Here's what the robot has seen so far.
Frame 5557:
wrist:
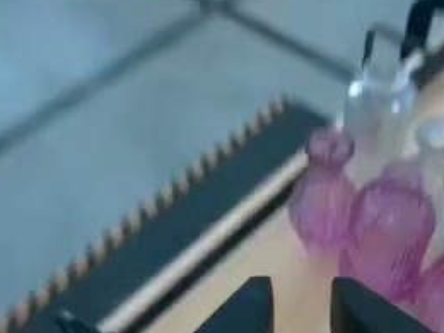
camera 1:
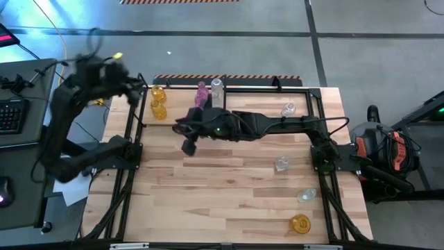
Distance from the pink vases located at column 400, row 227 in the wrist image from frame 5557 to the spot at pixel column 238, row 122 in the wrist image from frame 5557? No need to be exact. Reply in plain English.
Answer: A string stretched from the spot at pixel column 238, row 122 in the wrist image from frame 5557 to the pink vases located at column 400, row 227 in the wrist image from frame 5557 would measure 1.5 m.
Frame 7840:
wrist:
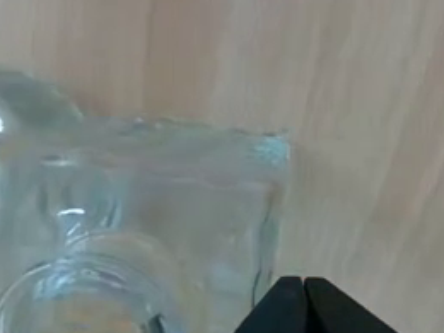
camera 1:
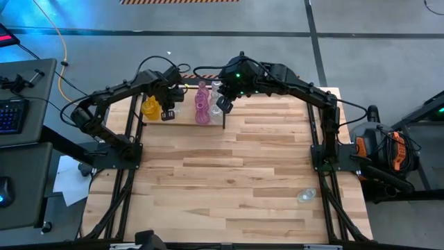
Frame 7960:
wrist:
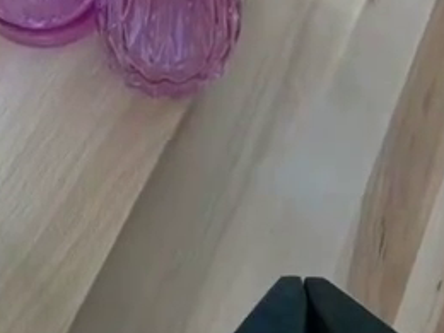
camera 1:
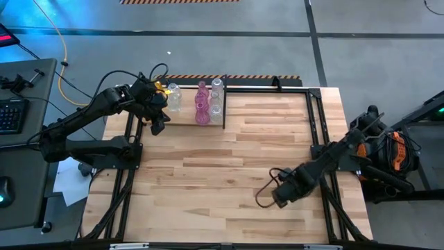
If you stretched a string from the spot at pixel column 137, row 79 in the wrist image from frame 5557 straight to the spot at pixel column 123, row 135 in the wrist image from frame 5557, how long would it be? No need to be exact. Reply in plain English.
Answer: distance from the spot at pixel column 137, row 79 in the wrist image from frame 5557 to the spot at pixel column 123, row 135 in the wrist image from frame 5557 is roughly 0.3 m
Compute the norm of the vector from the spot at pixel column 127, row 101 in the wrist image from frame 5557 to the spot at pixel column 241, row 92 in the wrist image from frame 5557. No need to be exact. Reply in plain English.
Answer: The Euclidean distance from the spot at pixel column 127, row 101 in the wrist image from frame 5557 to the spot at pixel column 241, row 92 in the wrist image from frame 5557 measures 0.4 m.
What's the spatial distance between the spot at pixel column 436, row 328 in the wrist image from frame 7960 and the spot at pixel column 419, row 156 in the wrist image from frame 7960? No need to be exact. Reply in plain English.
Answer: Measured in 3D, the distance from the spot at pixel column 436, row 328 in the wrist image from frame 7960 to the spot at pixel column 419, row 156 in the wrist image from frame 7960 is 0.1 m.
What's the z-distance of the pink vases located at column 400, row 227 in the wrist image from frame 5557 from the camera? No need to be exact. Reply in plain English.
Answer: The distance from the camera to the pink vases located at column 400, row 227 in the wrist image from frame 5557 is 0.4 m.
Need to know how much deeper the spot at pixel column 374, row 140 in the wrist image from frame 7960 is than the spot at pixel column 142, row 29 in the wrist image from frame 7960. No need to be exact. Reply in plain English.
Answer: The difference in camera distance, the spot at pixel column 374, row 140 in the wrist image from frame 7960 minus the spot at pixel column 142, row 29 in the wrist image from frame 7960, is 0.1 m.
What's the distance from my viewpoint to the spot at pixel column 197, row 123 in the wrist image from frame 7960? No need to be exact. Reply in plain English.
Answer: The spot at pixel column 197, row 123 in the wrist image from frame 7960 has a depth from the camera of 0.3 m.
